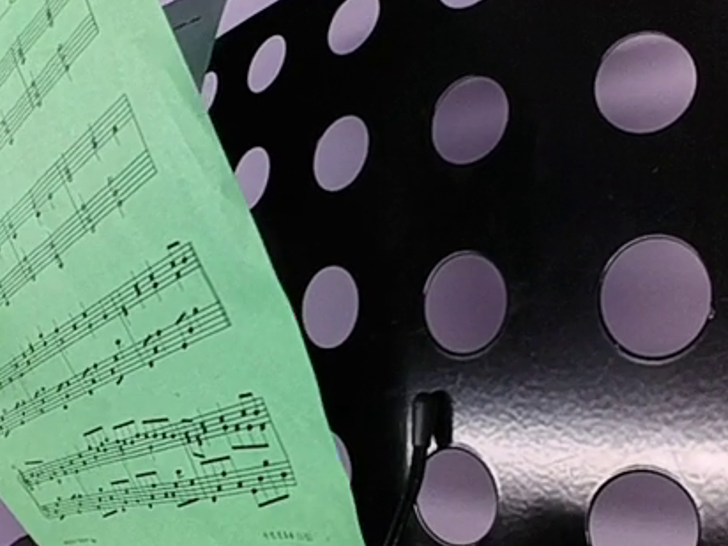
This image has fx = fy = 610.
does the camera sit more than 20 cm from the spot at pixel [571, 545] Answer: no
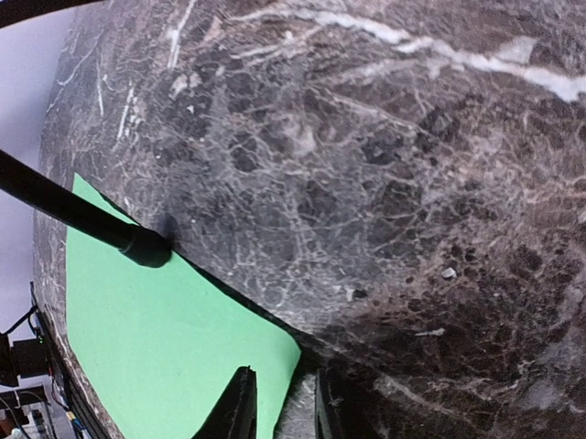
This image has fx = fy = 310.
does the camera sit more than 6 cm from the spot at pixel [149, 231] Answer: yes
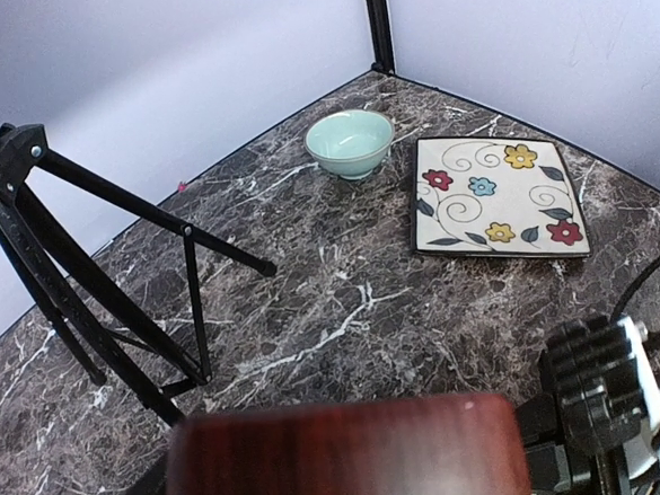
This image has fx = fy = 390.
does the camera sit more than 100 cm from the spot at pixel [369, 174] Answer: no
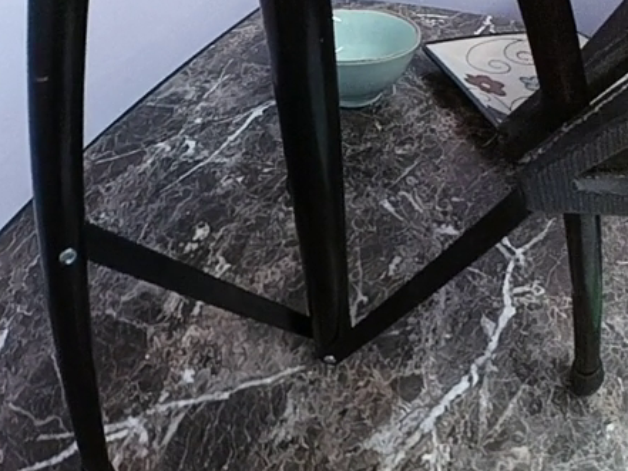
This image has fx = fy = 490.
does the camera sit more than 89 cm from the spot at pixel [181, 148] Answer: no
